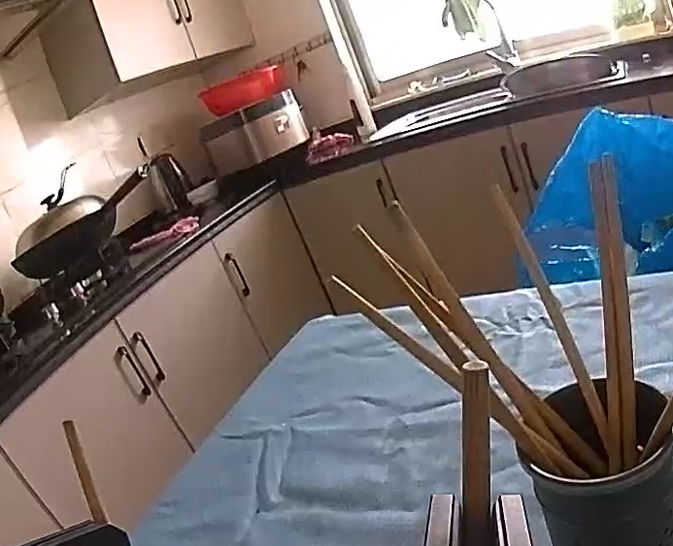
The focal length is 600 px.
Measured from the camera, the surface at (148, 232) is 71 in away.
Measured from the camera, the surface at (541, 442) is 10 in away.
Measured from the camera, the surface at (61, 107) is 71 in away.
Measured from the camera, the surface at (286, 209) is 73 in away.
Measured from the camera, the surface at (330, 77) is 86 in away.
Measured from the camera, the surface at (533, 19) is 74 in away.
